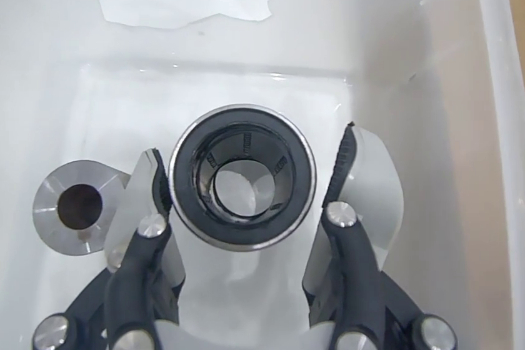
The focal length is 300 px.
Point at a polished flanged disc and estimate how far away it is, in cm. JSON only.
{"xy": [52, 224], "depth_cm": 11.6}
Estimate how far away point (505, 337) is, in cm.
7.5
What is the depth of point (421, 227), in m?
0.117
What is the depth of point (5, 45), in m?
0.135
